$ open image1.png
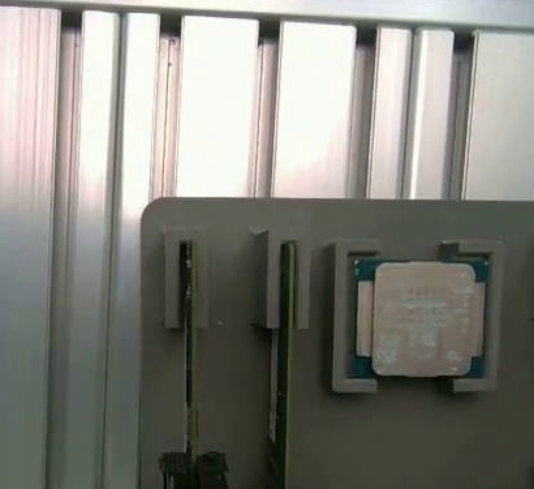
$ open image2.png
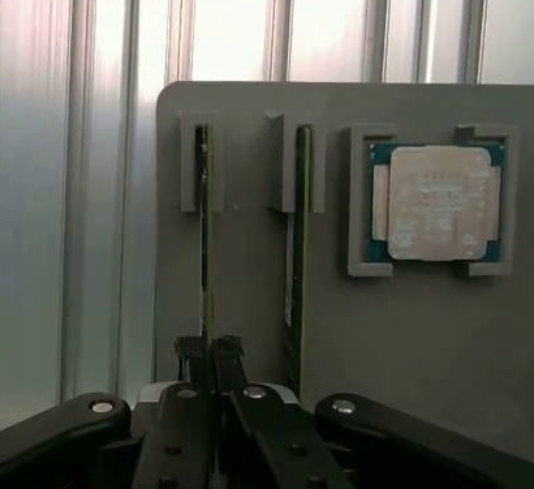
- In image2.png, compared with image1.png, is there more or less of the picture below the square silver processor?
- more
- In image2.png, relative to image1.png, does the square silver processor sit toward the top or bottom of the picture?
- top
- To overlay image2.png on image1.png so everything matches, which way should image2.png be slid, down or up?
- down
